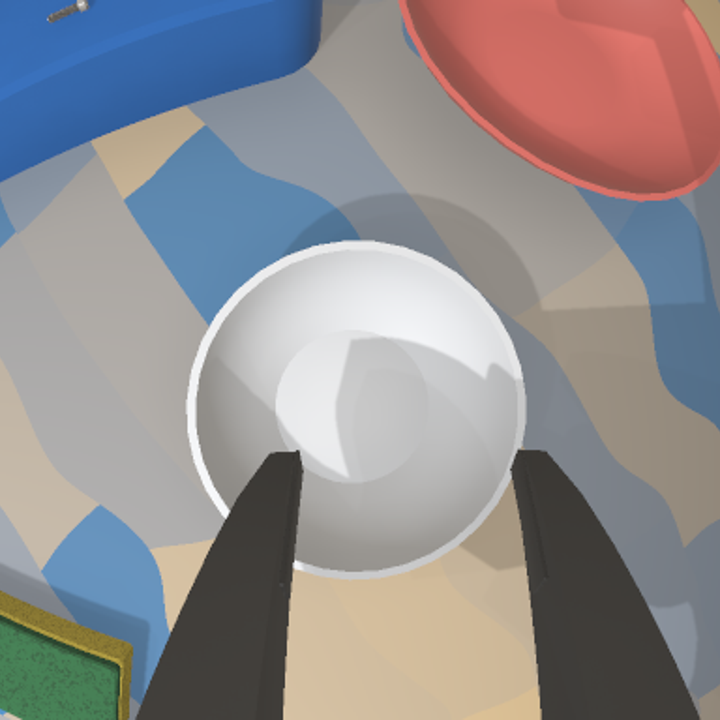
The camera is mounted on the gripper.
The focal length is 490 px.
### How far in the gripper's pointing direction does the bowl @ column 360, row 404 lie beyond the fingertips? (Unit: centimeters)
4.3 centimeters

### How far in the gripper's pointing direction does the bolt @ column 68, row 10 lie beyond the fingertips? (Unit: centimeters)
16.0 centimeters

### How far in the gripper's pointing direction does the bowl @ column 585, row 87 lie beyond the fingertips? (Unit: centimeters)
16.1 centimeters

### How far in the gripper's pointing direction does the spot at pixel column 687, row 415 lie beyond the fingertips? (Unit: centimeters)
5.4 centimeters

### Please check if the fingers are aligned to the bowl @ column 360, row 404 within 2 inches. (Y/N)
Y

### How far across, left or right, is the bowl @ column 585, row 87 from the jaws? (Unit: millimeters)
right by 96 millimeters

